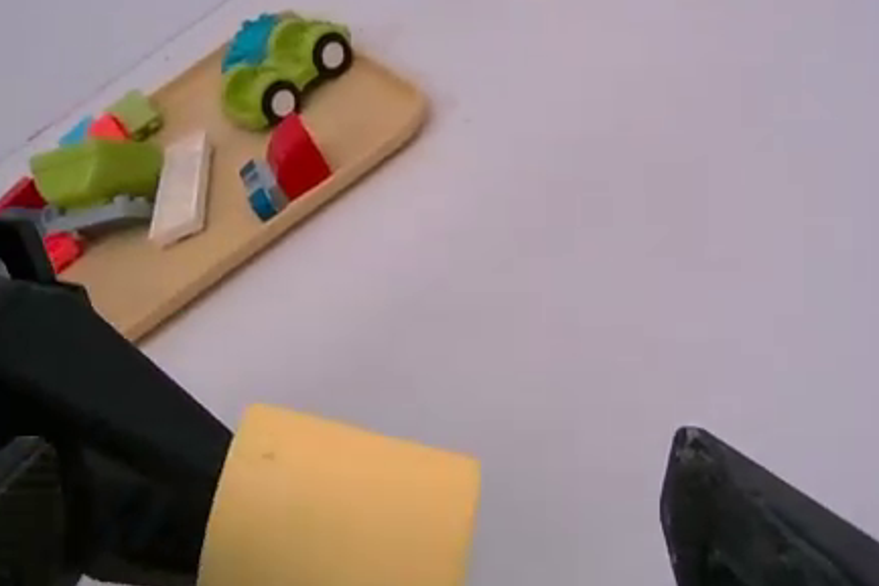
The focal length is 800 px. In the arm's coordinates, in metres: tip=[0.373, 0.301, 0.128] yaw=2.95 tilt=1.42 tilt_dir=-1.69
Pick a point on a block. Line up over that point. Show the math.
Block: pixel (342, 530)
Spot straight below the gripper: (370, 490)
Error right in the image ≈ -0.006 m
Error up in the image ≈ -0.003 m
Image right, in the arm's axes = (cos(yaw), sin(yaw)) = (cos(2.95), sin(2.95)) = (-0.982, 0.190)
Image up, in the arm's axes = (-sin(yaw), cos(yaw)) = (-0.190, -0.982)
Move = error right · image right + error up · image up = -0.006 · (-0.982, 0.190) + (-0.003) · (-0.190, -0.982) = (0.006, 0.002) m
Goal = tip + move = (0.373, 0.301) + (0.006, 0.002) = (0.379, 0.303) m
Distance to move = √(0.006² + 0.002²) = 0.006 m
Already lined up (within 0.02 m)? 0.006 < 0.02, so yes
